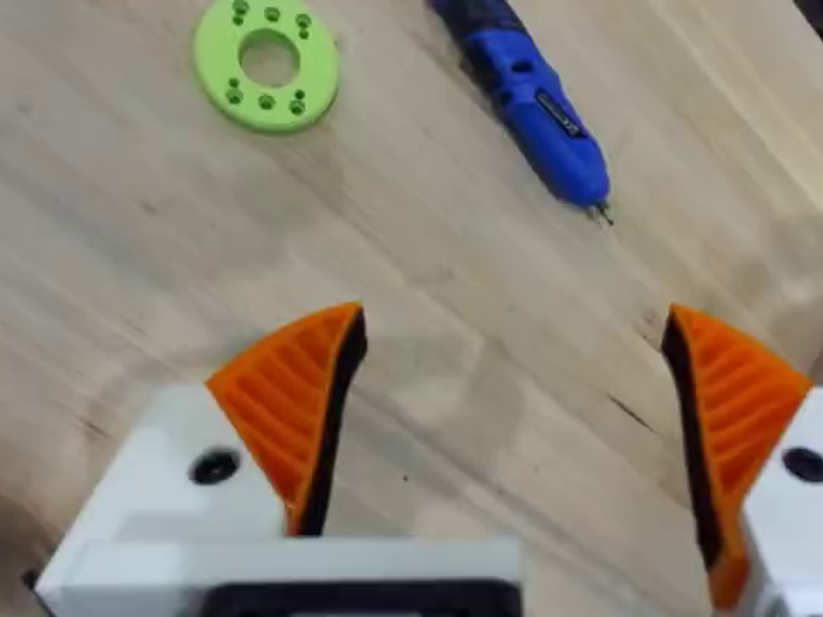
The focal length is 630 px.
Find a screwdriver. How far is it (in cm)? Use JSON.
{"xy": [515, 76], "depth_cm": 44.5}
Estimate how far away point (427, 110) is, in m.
0.464
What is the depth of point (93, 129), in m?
0.386
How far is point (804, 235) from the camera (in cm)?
60.1
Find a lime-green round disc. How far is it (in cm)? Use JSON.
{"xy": [275, 110], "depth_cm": 40.7}
